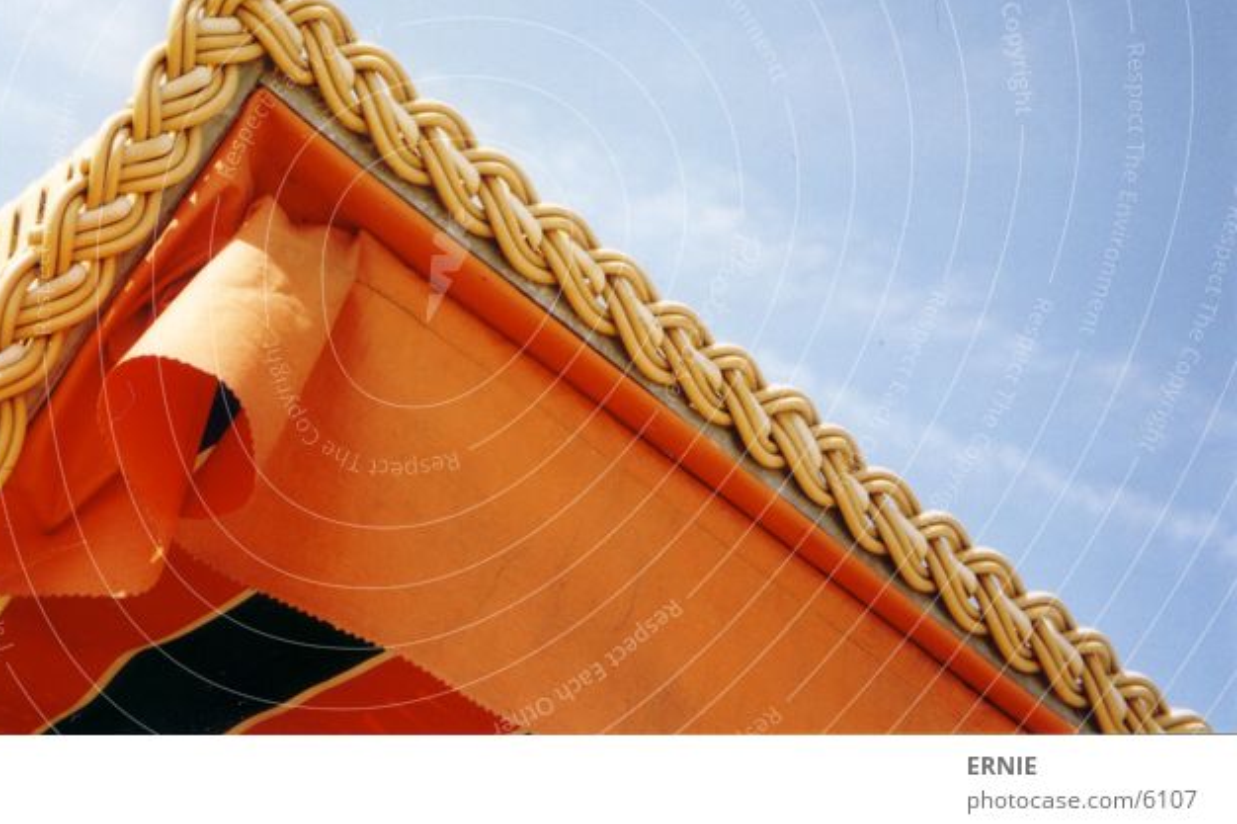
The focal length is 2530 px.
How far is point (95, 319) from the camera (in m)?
1.492
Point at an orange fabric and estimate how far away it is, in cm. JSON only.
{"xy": [518, 502], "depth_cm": 161.7}
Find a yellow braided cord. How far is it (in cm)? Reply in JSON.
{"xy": [534, 255], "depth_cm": 158.1}
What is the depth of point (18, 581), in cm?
147.4
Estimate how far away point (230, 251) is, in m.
1.529
